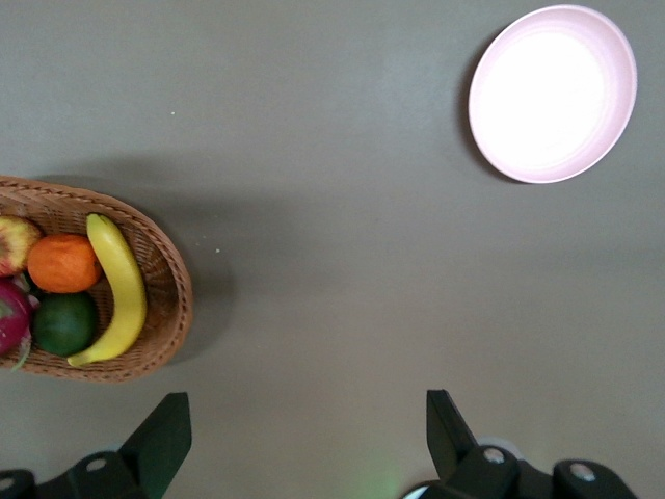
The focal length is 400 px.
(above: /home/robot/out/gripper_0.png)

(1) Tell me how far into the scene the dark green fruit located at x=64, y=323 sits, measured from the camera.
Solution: It's roughly 477 mm from the lens.
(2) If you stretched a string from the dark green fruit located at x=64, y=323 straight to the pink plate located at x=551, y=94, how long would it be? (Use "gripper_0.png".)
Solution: approx 647 mm
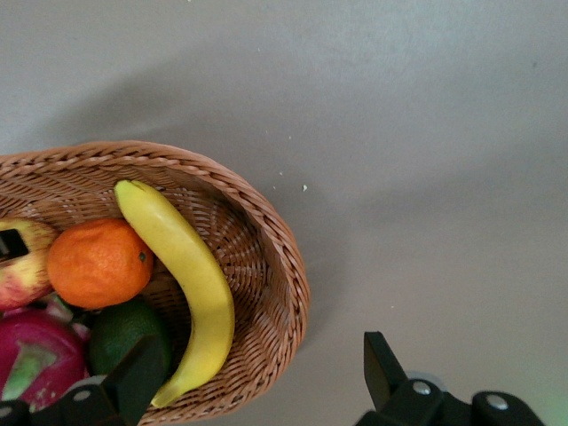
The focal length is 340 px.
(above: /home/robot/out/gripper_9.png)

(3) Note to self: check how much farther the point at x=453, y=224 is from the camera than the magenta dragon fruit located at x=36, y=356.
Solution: Just about 57 mm.
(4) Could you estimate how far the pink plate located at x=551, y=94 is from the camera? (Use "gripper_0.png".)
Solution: About 482 mm from the camera.
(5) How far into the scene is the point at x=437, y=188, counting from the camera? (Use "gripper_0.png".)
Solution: About 517 mm from the camera.
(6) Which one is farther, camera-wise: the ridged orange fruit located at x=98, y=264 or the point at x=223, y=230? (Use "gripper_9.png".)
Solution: The point at x=223, y=230 is the more distant one.
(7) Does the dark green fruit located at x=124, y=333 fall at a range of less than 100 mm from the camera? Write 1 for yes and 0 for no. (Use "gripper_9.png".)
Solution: 0
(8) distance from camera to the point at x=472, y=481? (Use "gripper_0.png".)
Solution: Around 92 mm.
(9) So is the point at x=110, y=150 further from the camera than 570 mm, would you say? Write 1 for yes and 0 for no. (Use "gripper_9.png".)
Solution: 0
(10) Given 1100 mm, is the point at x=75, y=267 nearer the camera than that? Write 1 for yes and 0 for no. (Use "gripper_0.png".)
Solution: 1
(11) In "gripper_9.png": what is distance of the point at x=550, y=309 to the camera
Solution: It's roughly 339 mm from the lens.
